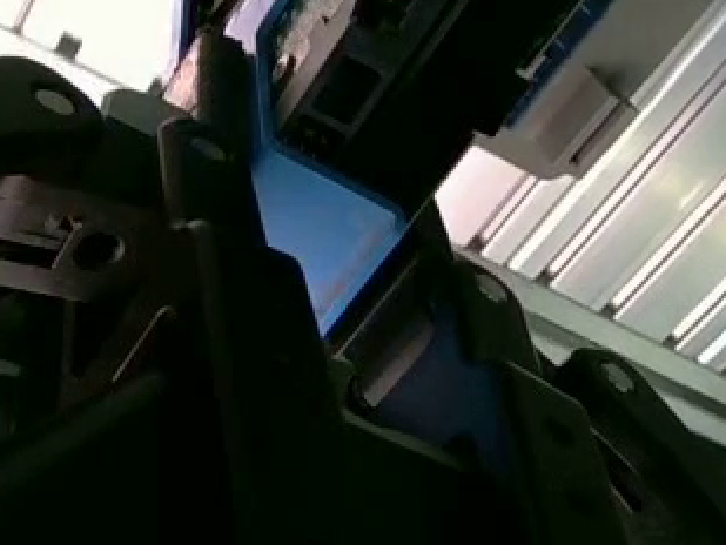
the camera and the spot at 257,85 less than 0.3 m apart?
Yes

What's the distance between the spot at 64,320 and the spot at 74,468? A rough figure will do.
Approx. 0.04 m

The spot at 684,513 is how far from the camera? A rough figure will do.
Approx. 0.11 m

Could you estimate how far the spot at 64,320 is from the camera? A rough figure will do.
Approx. 0.11 m

Report the depth value at the spot at 306,102. A rough figure will do.
Approx. 0.13 m

camera to the spot at 572,200 distance pls
A rough figure will do.
Approx. 0.42 m

Find the distance between the spot at 245,97 and the camera. A rough figure will do.
Approx. 0.14 m

